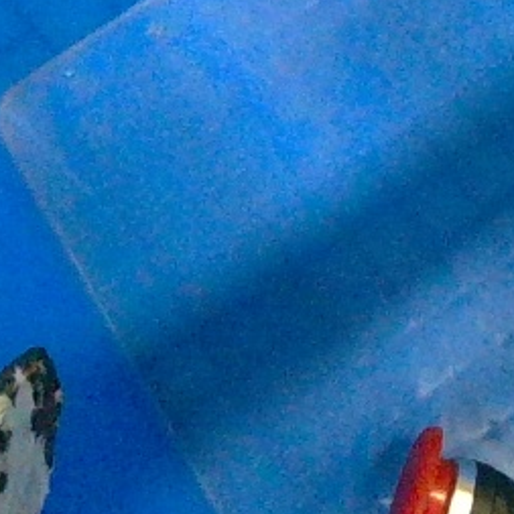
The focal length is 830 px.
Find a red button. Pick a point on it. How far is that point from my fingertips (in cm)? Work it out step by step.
Where the fingertips would meet: pixel (401, 376), depth ≈ 10.0 cm
Red button: pixel (427, 478), depth ≈ 22.8 cm
Ahead = object depth - fingertip depth = 22.8 - 10.0 = 12.8 cm
Right of the fingertips ≈ 1.8 cm
Down from the fingertips ≈ 5.7 cm
Straight-line distance = √(ahead² + right² + down²) = √(12.8² + 1.8² + 5.7²) = 14.1 cm
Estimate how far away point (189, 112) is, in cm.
31.4
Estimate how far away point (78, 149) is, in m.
0.312
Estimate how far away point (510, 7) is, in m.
0.317
